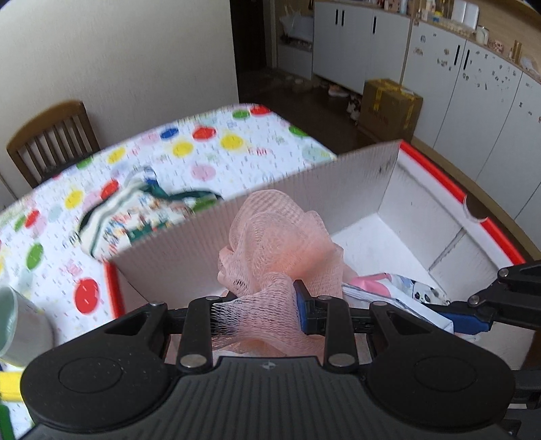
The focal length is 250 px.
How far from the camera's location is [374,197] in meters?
0.270

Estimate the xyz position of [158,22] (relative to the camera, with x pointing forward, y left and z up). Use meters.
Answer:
(0.722, 0.458, 0.844)

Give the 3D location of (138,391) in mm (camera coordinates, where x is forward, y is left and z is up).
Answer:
(43, 30, -38)

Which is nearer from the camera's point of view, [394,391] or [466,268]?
[394,391]

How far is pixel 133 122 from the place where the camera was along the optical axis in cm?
98.6

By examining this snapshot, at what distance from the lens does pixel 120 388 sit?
43 millimetres

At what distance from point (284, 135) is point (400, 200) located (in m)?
0.239

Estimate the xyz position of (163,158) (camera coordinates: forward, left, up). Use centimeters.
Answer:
(38.8, 17.5, 11.1)

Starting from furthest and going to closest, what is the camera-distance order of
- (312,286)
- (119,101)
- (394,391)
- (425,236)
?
(119,101)
(425,236)
(312,286)
(394,391)

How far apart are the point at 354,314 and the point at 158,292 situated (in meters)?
0.164

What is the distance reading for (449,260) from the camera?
8.24 inches

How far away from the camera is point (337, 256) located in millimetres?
153

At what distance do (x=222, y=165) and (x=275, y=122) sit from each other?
0.488 feet

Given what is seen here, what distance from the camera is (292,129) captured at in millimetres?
430

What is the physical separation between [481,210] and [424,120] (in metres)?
0.752

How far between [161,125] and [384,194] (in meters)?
1.131

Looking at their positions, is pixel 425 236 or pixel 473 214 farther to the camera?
pixel 473 214

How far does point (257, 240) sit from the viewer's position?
0.140m

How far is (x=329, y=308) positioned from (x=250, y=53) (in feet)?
10.214

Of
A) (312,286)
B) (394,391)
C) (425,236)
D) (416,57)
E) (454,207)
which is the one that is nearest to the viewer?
(394,391)

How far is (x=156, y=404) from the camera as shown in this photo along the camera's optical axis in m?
0.041

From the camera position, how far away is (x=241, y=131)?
428mm

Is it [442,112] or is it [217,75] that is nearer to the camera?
[217,75]
